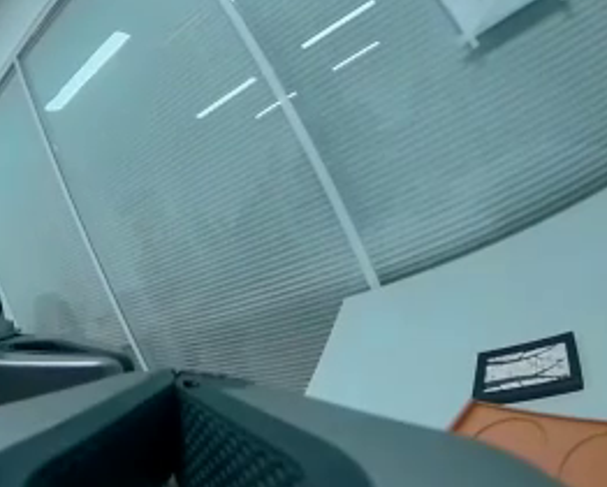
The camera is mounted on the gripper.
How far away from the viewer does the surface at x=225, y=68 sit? 104 cm
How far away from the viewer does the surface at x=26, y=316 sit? 175 cm
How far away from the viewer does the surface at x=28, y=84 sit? 126 cm
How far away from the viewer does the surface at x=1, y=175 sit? 148 cm
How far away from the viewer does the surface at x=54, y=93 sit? 123 cm
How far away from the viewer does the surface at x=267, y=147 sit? 109 cm
